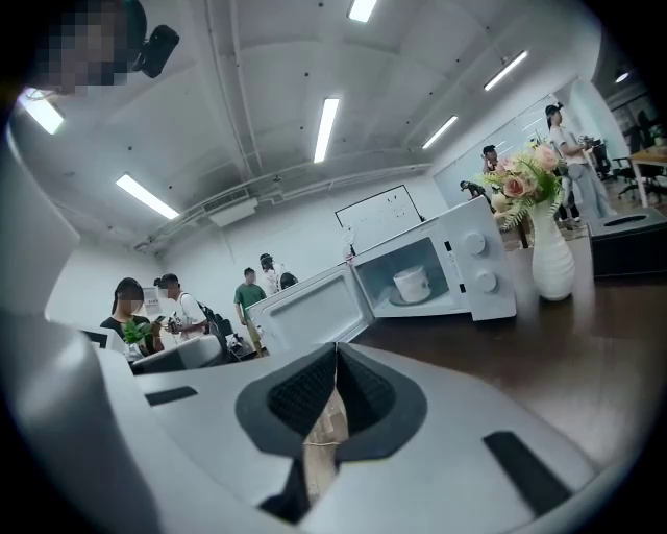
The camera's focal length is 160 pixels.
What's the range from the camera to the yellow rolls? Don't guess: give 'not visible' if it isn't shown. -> not visible
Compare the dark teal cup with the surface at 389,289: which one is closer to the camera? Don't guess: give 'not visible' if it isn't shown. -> not visible
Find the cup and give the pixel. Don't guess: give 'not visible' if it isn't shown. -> 411,282
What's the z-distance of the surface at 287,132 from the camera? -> 236 cm.
